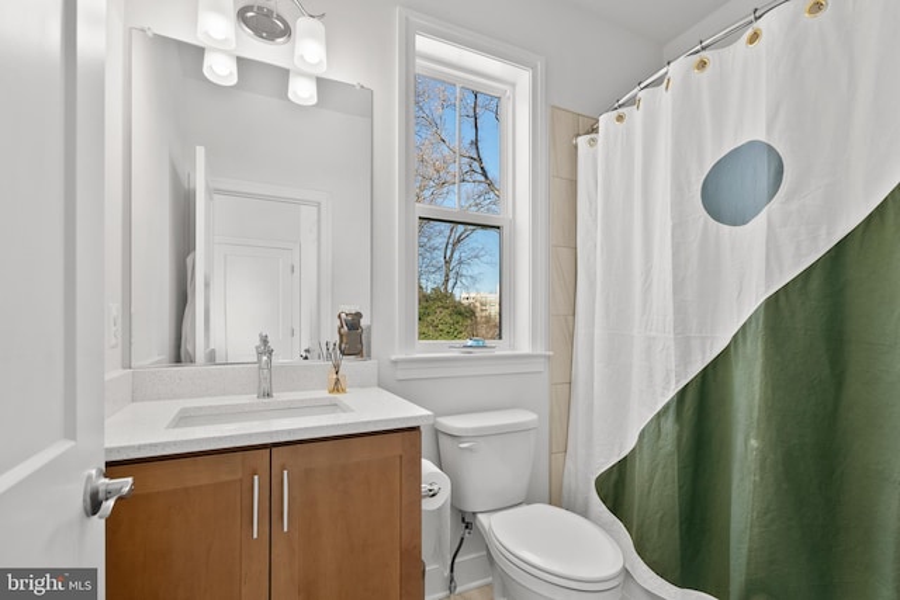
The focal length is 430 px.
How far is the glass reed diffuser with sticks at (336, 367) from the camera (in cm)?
148.2
